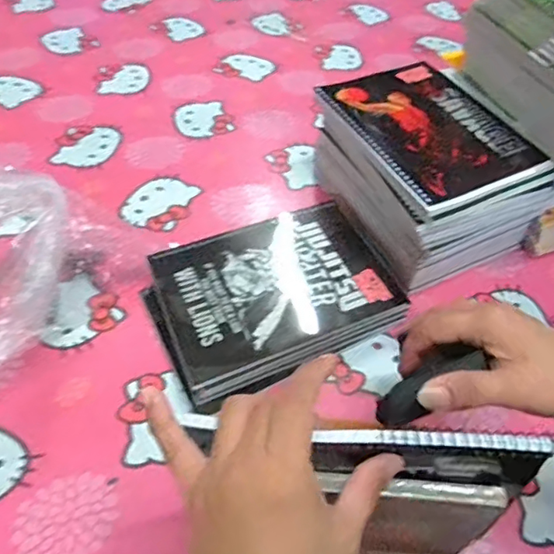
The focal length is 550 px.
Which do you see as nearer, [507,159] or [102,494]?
[102,494]

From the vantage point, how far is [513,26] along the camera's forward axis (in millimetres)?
471

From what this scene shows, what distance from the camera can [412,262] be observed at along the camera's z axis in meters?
0.495

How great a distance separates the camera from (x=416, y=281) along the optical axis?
1.670 ft

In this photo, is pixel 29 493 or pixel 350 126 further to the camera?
pixel 350 126

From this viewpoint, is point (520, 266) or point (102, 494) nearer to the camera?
point (102, 494)

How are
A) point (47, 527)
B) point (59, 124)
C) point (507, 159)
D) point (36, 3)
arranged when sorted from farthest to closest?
point (36, 3)
point (59, 124)
point (507, 159)
point (47, 527)

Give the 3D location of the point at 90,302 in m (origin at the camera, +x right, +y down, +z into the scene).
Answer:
(-0.169, 0.022, 0.525)

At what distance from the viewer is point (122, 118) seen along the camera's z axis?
71.0 cm

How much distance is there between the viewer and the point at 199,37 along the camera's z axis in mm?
849

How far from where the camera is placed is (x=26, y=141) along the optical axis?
26.59 inches

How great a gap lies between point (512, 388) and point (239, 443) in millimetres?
150

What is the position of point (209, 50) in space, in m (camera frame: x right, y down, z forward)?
(-0.102, -0.349, 0.831)

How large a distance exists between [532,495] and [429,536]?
0.090 meters

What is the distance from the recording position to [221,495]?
246 mm

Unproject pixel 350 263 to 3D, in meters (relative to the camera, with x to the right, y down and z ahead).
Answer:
(0.071, -0.014, 0.516)

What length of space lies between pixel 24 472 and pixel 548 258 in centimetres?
51.2

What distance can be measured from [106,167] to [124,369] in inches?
10.75

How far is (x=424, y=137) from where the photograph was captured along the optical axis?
1.628 ft

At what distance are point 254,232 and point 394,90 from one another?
0.688 ft

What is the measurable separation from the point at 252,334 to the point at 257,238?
0.109m

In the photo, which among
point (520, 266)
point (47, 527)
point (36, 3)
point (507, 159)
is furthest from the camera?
point (36, 3)

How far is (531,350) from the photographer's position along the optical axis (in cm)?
30.4
